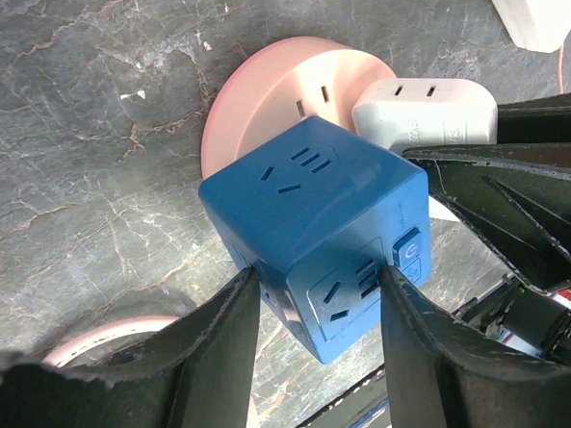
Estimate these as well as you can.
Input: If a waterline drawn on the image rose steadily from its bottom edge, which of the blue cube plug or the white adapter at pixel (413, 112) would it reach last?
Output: the white adapter
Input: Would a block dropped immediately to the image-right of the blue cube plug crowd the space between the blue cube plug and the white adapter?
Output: yes
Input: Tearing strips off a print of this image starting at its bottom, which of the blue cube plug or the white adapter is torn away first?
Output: the blue cube plug
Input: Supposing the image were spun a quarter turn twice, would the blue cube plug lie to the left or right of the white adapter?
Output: right
